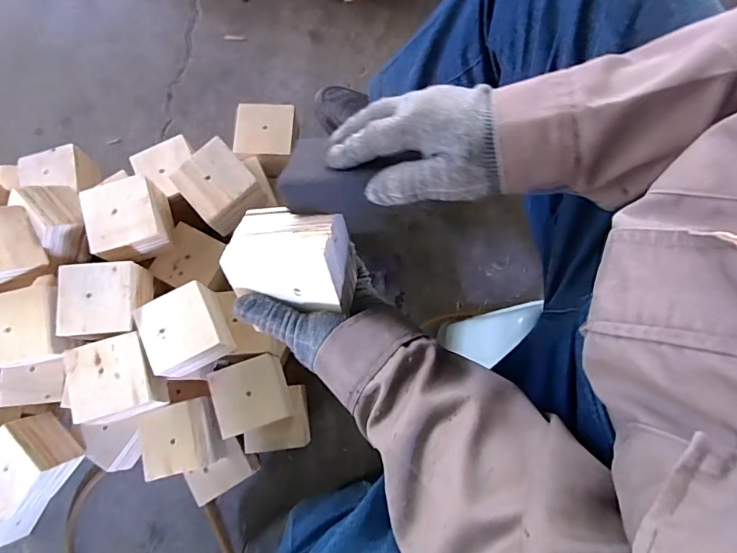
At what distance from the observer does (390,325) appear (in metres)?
0.385

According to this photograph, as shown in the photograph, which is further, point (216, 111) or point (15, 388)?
point (216, 111)

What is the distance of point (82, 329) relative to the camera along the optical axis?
57.6 cm

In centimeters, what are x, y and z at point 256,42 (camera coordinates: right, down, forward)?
(-23.3, -48.3, 94.4)

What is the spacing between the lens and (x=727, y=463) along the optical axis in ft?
0.599

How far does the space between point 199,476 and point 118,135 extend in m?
0.665

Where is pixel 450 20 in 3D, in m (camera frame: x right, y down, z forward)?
(0.099, -0.314, 0.572)

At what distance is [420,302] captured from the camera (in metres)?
0.819

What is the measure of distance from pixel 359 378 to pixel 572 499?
0.161 metres

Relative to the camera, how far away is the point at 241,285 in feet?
1.305

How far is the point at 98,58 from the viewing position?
916 millimetres

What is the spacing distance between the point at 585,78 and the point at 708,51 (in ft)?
0.218

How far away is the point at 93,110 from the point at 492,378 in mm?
924

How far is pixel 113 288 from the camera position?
1.921ft

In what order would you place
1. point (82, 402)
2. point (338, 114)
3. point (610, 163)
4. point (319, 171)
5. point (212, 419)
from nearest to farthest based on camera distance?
1. point (610, 163)
2. point (319, 171)
3. point (82, 402)
4. point (212, 419)
5. point (338, 114)

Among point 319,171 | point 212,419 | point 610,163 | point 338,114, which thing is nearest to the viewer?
point 610,163

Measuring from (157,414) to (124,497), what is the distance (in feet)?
0.668

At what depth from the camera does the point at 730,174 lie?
0.242m

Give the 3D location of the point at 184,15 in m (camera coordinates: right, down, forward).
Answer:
(-0.385, -0.542, 0.943)

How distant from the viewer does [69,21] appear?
953 mm

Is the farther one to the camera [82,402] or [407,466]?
[82,402]

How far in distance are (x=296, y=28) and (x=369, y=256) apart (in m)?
0.521
